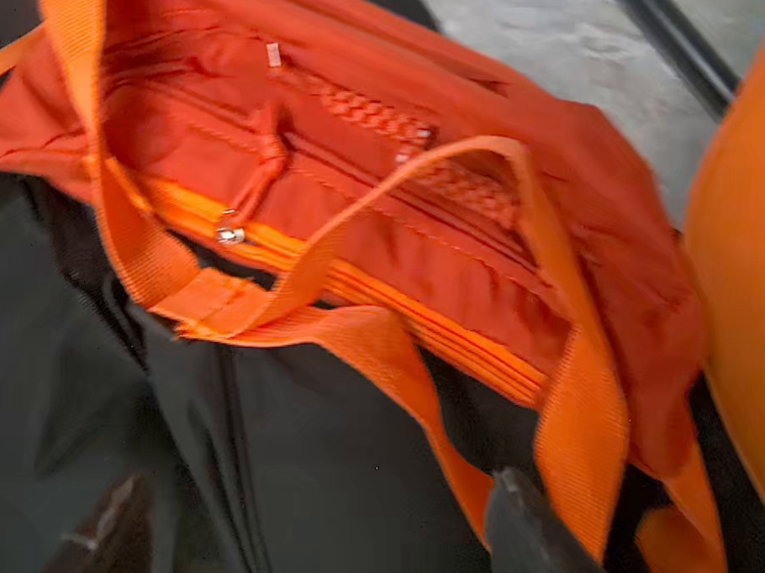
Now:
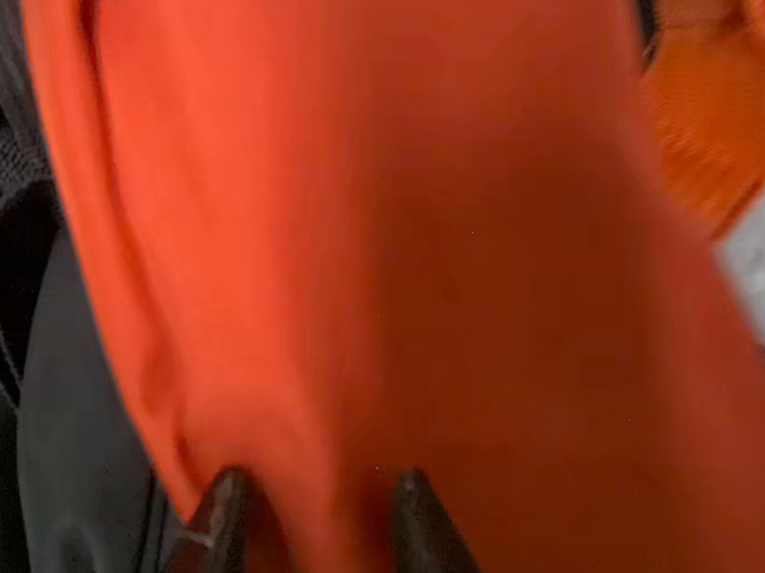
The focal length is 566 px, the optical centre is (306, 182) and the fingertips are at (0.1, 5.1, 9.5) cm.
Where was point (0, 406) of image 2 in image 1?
[140, 383]
